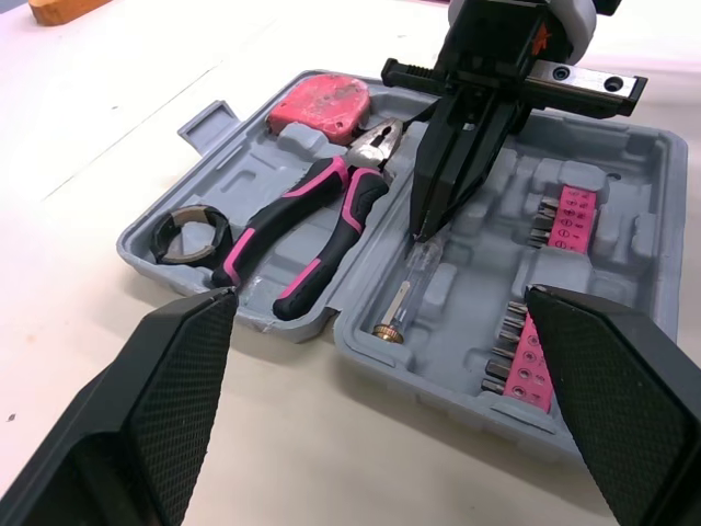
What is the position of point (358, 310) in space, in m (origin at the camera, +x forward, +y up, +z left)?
(0.172, -0.018, -0.003)

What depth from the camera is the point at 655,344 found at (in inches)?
2.61

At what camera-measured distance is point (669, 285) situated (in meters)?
0.167

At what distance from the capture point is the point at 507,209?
0.731 feet

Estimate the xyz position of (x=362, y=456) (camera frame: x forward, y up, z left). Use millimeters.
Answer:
(156, -70, -4)

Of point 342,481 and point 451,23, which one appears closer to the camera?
point 342,481

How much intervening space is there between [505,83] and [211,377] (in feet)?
0.535

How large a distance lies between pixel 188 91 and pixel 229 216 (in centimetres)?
18.1

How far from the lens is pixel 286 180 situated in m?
0.245

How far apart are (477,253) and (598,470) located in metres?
0.141

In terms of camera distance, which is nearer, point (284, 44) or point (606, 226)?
point (606, 226)

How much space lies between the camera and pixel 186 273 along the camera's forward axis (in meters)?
0.203

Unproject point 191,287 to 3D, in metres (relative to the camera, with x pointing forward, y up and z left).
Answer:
(0.196, -0.011, 0.073)

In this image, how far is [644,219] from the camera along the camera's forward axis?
19.6 centimetres

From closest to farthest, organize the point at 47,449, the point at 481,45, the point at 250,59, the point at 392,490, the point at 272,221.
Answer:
the point at 47,449, the point at 392,490, the point at 481,45, the point at 272,221, the point at 250,59

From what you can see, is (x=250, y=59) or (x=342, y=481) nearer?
(x=342, y=481)

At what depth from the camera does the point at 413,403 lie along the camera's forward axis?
0.169 m

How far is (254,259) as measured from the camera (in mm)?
216

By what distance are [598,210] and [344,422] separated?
0.527 feet

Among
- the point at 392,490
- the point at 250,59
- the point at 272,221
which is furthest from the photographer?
the point at 250,59

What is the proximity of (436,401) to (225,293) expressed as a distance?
0.091 metres

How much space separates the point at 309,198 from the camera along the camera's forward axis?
233mm

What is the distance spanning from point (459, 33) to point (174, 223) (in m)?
0.165
